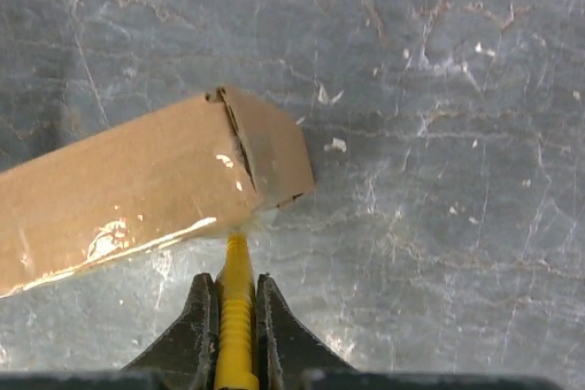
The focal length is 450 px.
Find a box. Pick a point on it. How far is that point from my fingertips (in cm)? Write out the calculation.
Where the fingertips would meet: pixel (239, 288), depth: about 14.9 cm
Box: pixel (99, 209), depth: about 11.4 cm
Ahead = object depth - fingertip depth = 11.4 - 14.9 = -3.5 cm
Right of the fingertips: about -3.5 cm
Down from the fingertips: about -2.4 cm
Total distance = sqrt(ahead^2 + right^2 + down^2) = sqrt((-3.5)^2 + (-3.5)^2 + (-2.4)^2) = 5.5 cm
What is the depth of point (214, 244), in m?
0.250
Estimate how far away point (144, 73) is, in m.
0.239
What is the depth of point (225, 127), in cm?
10.6
